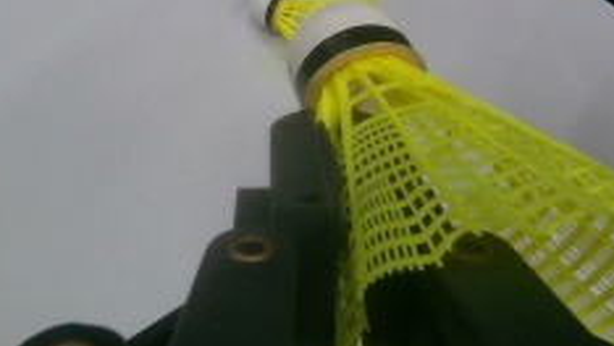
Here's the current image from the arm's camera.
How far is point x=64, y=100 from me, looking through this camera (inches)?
Looks like 12.6 inches.
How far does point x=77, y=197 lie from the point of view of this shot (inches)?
Maybe 11.8 inches.
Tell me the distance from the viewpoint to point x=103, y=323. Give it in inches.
I'd estimate 10.9 inches.
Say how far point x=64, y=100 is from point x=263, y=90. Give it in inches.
My estimate is 4.8 inches.
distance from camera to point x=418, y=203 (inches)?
Estimated at 3.3 inches.
